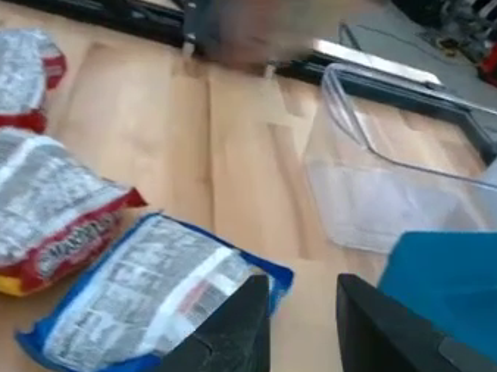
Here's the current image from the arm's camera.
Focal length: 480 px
From the fingertips, how far forward (along the gripper axis) is the red-trimmed packet at (12, 224)? Report lengths in cm. Roughly is fine. Number only. -> 14
Which way to the red-trimmed packet at (12, 224) from the tool tip, left or right? -> left
